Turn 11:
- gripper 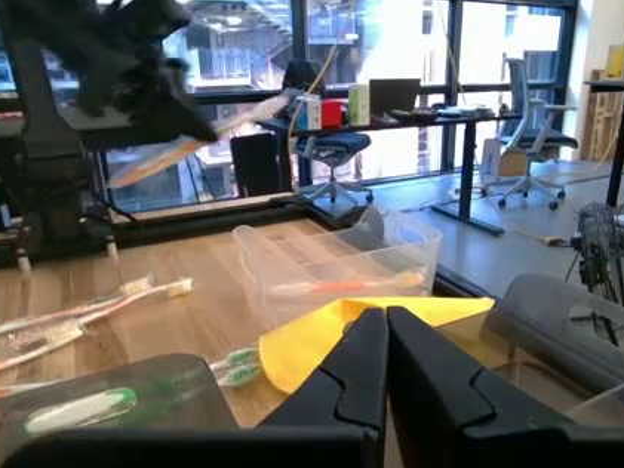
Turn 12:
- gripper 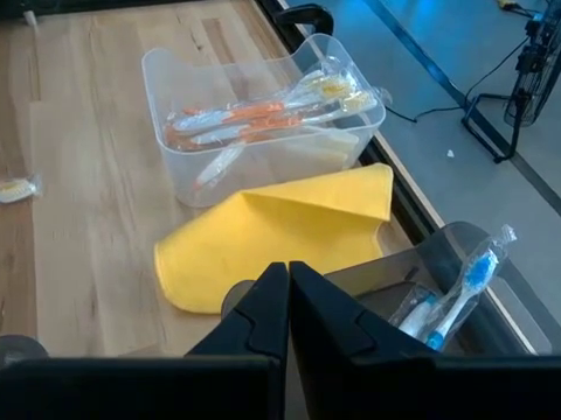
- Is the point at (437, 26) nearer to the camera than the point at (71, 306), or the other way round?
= point at (71, 306)
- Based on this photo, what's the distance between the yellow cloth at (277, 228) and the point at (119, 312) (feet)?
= 0.5
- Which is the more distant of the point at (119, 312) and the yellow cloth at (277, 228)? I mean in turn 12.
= yellow cloth at (277, 228)
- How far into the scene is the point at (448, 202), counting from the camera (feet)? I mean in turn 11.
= 12.9
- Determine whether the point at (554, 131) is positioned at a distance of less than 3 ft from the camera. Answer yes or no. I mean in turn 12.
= no
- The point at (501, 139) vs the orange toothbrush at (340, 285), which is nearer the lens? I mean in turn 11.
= orange toothbrush at (340, 285)
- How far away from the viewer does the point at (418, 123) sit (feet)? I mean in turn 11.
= 9.2
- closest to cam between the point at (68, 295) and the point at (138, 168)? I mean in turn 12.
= point at (68, 295)
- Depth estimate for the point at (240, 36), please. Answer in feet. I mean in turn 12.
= 1.7
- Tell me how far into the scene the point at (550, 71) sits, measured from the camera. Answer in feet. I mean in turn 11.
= 16.6
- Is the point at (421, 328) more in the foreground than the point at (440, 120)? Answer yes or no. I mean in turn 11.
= yes
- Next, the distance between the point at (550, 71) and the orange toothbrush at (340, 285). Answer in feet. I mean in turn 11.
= 18.2
